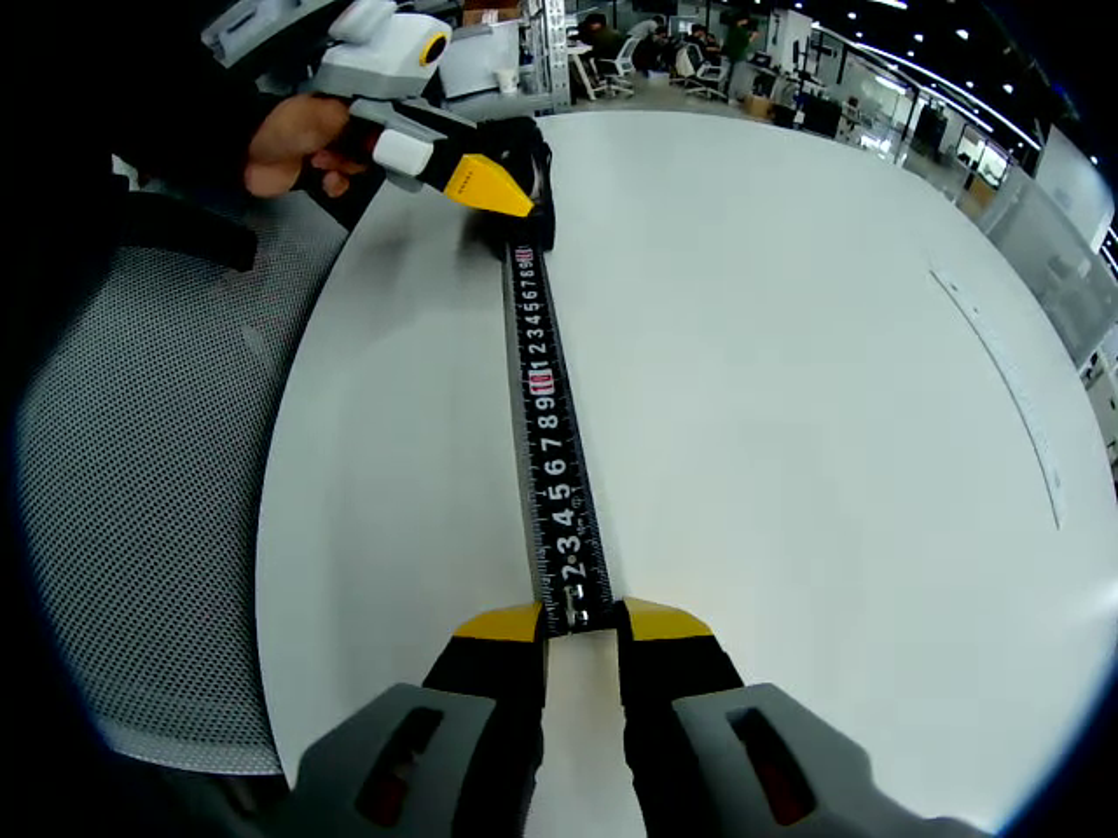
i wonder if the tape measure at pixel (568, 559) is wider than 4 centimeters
No.

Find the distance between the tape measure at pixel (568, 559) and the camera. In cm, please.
12.1 centimeters.

